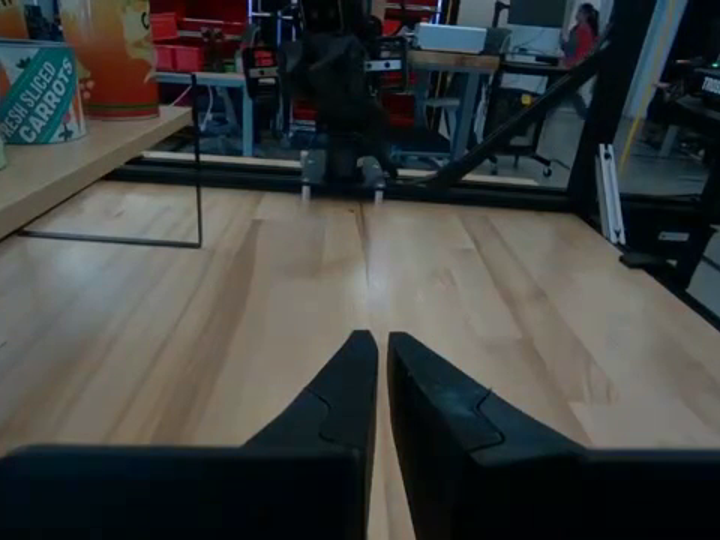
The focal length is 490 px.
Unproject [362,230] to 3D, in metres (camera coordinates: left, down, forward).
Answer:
(-0.002, -0.050, 0.620)

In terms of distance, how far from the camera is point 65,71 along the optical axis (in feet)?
0.96

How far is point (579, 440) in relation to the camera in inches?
12.73

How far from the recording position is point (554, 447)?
5.9cm

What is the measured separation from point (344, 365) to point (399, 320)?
355 mm

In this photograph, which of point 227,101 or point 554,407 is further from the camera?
point 227,101

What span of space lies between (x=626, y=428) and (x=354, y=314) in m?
0.23

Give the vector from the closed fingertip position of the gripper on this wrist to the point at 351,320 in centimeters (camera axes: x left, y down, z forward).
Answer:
(1.4, 2.4, 32.0)

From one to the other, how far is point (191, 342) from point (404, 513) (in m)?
0.21

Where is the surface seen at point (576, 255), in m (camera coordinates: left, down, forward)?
(-0.270, -0.018, 0.612)

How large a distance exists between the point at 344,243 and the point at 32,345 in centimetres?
33.0

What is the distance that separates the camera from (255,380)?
34.4cm

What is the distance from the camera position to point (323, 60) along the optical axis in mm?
513

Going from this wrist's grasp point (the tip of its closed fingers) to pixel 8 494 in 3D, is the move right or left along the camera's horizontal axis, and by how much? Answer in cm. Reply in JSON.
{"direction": "left", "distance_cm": 3.2}

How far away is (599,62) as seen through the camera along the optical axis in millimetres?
669

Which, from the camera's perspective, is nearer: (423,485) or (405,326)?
(423,485)

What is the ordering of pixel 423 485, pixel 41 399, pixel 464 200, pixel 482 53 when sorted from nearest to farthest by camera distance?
pixel 423 485, pixel 41 399, pixel 464 200, pixel 482 53

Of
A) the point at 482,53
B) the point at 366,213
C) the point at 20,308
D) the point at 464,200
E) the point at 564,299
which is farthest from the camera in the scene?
the point at 482,53

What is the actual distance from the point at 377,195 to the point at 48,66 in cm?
48.6

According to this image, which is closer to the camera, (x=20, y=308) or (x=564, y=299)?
(x=20, y=308)

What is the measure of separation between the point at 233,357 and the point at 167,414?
0.07 metres

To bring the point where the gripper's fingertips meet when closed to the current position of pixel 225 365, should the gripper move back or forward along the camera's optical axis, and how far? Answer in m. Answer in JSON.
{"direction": "forward", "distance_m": 0.247}

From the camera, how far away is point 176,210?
2.053 feet

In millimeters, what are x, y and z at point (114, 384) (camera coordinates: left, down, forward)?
(168, 79, 325)

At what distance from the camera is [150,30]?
0.39m

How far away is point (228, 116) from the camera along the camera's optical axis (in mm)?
3532

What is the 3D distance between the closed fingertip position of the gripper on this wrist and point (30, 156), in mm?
269
